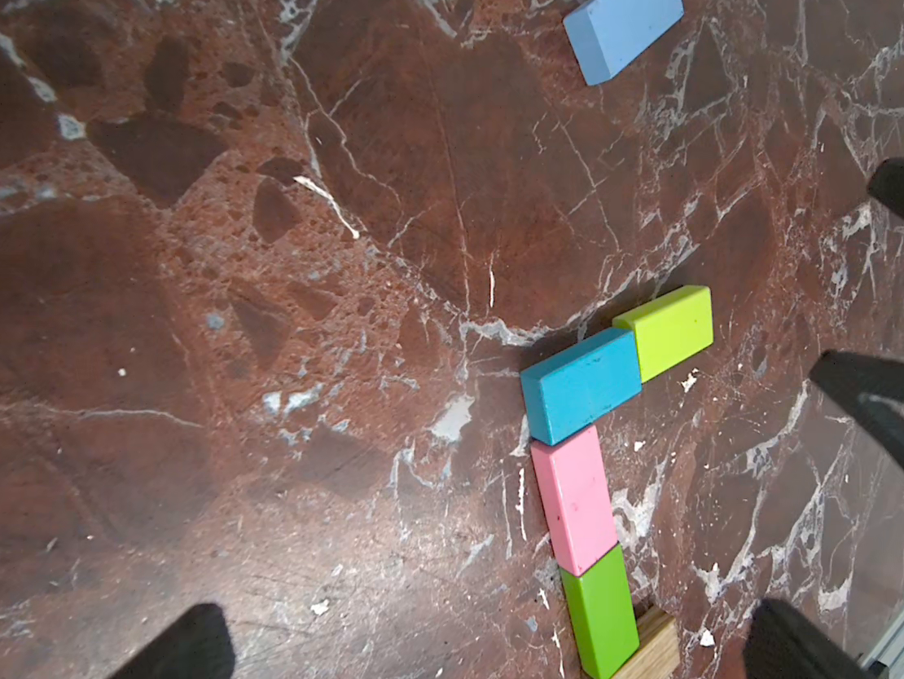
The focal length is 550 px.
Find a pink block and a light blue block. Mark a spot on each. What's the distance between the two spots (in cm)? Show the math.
Pink block: pixel (570, 473), depth ≈ 24.1 cm
Light blue block: pixel (614, 28), depth ≈ 23.3 cm
Difference in the image plane ≈ 18.0 cm
Depth difference = 24.1 - 23.3 = 0.8 cm
Straight-line distance = √(difference in the image plane² + depth difference²) = √(18.0² + 0.8²) = 18.0 cm
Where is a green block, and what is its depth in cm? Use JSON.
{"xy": [598, 592], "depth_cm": 25.9}
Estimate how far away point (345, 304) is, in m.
0.191
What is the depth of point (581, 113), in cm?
24.7
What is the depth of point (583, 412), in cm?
24.4
